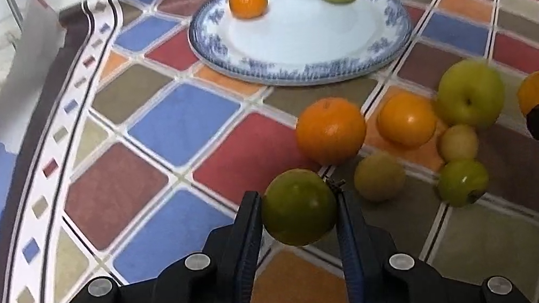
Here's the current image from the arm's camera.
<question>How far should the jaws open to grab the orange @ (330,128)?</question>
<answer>About 0.041 m.</answer>
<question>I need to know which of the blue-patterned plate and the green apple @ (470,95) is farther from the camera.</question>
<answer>The blue-patterned plate.</answer>
